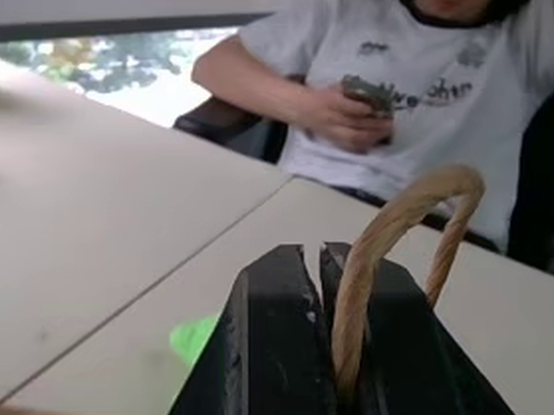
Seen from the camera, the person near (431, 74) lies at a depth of 46 inches.
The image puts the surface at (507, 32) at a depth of 46 inches.
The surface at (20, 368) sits 15 inches from the camera.
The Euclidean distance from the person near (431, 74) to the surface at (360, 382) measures 45 inches.
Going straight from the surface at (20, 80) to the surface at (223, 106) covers 19 inches.
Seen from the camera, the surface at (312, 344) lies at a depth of 3 inches.
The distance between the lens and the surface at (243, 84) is 48 inches.
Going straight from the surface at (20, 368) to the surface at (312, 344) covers 13 inches.
